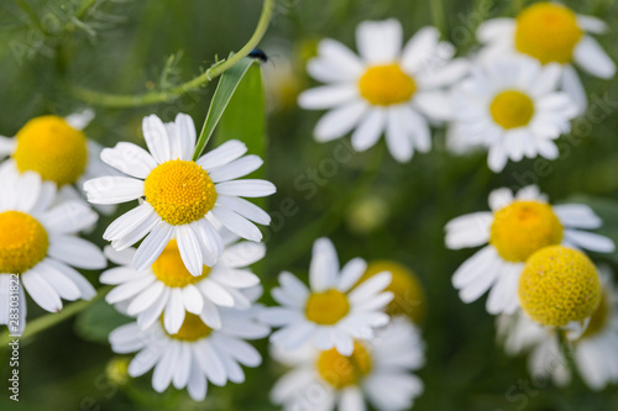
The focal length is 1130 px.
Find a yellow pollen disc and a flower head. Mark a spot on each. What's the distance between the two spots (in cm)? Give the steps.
Yellow pollen disc: at (559, 286), depth: about 13.4 cm
Flower head: at (181, 195), depth: about 12.7 cm
Offset across the image: about 4.6 cm
Depth offset = 13.4 - 12.7 = 0.7 cm
Straight-line distance = sqrt(offset across the image^2 + depth offset^2) = sqrt(4.6^2 + 0.7^2) = 4.7 cm
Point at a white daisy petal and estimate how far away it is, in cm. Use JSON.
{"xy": [113, 189], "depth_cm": 12.8}
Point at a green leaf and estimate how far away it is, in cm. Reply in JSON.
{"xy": [221, 101], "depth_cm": 13.0}
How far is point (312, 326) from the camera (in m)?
0.14
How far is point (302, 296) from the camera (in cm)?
14.7
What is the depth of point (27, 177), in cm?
14.5
